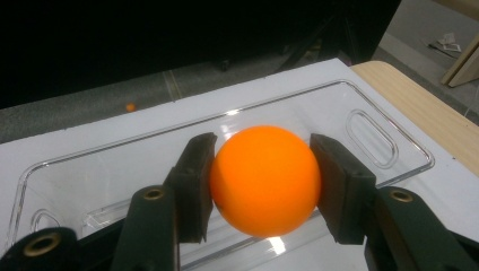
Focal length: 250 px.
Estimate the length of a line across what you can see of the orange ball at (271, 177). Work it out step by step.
Physical size ≈ 3.6 cm
Edge pixels: (217, 205), (313, 157)
Size in pixels = √((313 - 217)² + (205 - 157)²) = 107 px
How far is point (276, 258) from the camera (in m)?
0.191
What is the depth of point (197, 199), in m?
0.071
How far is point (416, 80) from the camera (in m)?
1.396
